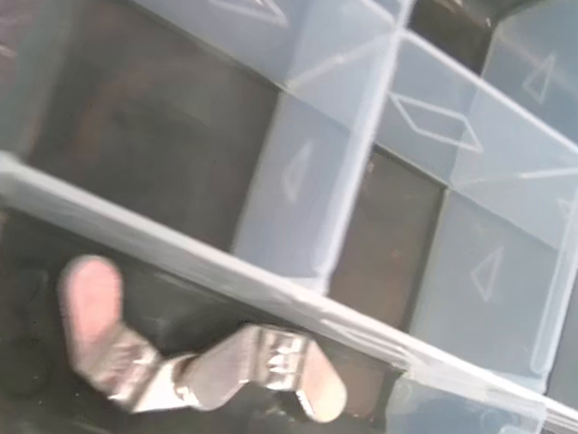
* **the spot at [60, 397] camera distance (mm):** 149
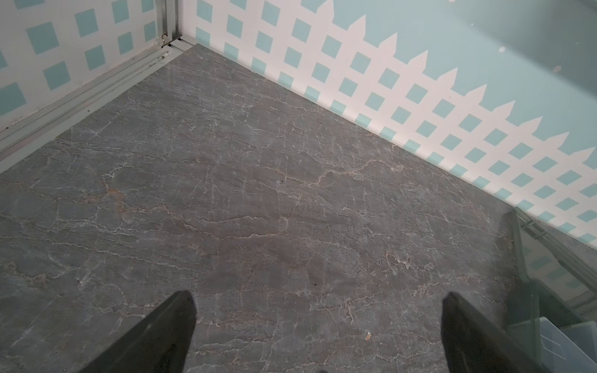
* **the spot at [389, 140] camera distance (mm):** 526
